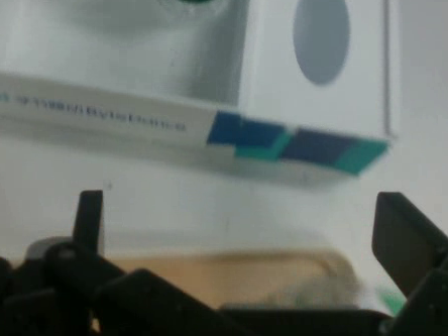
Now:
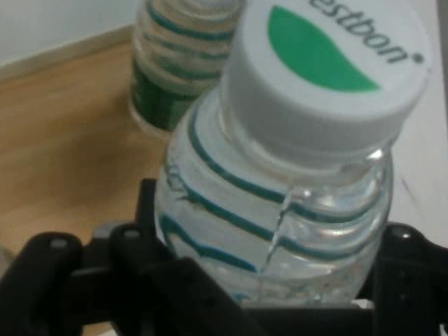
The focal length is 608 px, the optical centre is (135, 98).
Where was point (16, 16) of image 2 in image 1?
[147, 194]
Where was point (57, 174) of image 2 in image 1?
out of view
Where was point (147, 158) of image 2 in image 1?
out of view
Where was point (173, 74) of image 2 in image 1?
out of view
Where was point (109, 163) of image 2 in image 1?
out of view
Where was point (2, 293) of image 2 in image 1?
on the gripper
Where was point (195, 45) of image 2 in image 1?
out of view
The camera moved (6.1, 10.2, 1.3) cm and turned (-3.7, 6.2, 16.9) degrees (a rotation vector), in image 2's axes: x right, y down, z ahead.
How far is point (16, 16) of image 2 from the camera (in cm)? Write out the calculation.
Match in image 1: (147, 194)
Lens distortion: small
With the camera's turn undone = (147, 194) rotated by (3.7, -6.2, -16.9) degrees = (104, 157)
Parallax in y = 157 − 16 = 141 px
Pixels from centre = 157 − 98 = 59 px
Depth = (focal length × move down − pixels from centre × move ahead) ÷ parallax = (608 × 10.2 − 59 × 1.3) ÷ 141 = (6201.6 − 76.7) ÷ 141 = 6124.9 ÷ 141 = 43.4 cm
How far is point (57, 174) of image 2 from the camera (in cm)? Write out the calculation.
Match in image 1: out of view, so can't triangulate
Depth ≈ 39.4 cm
